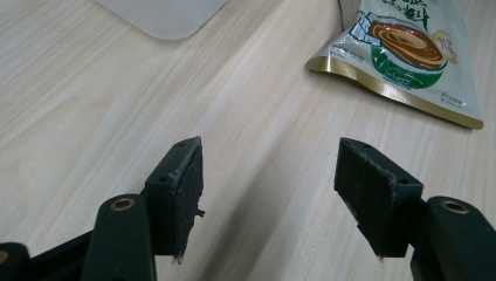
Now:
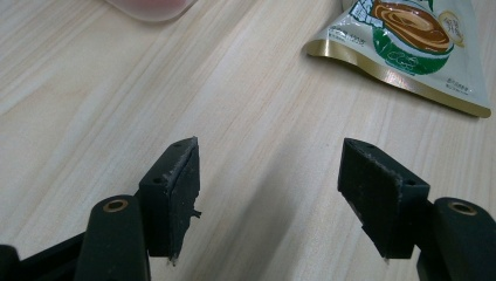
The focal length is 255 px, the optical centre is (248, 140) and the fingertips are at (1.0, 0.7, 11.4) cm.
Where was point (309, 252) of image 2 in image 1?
[312, 252]
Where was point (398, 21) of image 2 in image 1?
[394, 40]
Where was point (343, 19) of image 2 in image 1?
[343, 38]
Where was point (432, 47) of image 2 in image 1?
[426, 63]
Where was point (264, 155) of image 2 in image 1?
[271, 162]
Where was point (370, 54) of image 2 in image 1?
[368, 70]
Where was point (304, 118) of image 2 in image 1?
[308, 128]
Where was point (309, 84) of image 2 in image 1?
[312, 97]
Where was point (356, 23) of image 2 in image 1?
[356, 41]
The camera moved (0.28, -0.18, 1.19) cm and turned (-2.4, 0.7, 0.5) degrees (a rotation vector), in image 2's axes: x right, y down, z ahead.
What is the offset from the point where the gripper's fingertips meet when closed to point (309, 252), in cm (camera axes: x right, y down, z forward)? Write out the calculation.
In image 1: (312, 252)
Lens distortion: small
Corrected for the turn = (312, 252) rotated by (2.4, -0.7, -0.5) degrees = (309, 239)
Parallax in y = 239 − 252 = -13 px
Pixels from centre = 239 − 140 = 99 px
Depth = (focal length × move down − pixels from centre × move ahead) / parallax = (255 × (-0.18) − 99 × 1.19) / (-13) = (-45.9 − 117.81) / (-13) = -163.71 / (-13) = 12.6 cm
Right of the camera = (x − centre x) × depth / focal length = (309 − 248) × 12.6 / 255 = 3.0 cm
Down from the camera = (y − centre y) × depth / focal length = (252 − 140) × 12.6 / 255 = 5.5 cm
Offset = (right, down, depth) − fingertips = (3.0, 5.5, 12.6) − (1.0, 0.7, 11.4) = (2.0, 4.8, 1.2) cm
Would the fingertips close on that exact spot? no
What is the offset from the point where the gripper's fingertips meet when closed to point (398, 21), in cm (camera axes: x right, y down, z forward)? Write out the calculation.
In image 1: (394, 40)
Lens distortion: small
Corrected for the turn = (394, 40) rotated by (2.4, -0.7, -0.5) degrees = (391, 27)
Parallax in x = 391 − 398 = -7 px, too small to triangulate
Depth ≈ 15.9 cm
Right of the camera ≈ 9.5 cm
Down from the camera ≈ -7.5 cm
Offset = (right, down, depth) − fingertips = (9.5, -7.5, 15.9) − (1.0, 0.7, 11.4) = (8.5, -8.2, 4.5) cm
Would the fingertips close on that exact spot? no
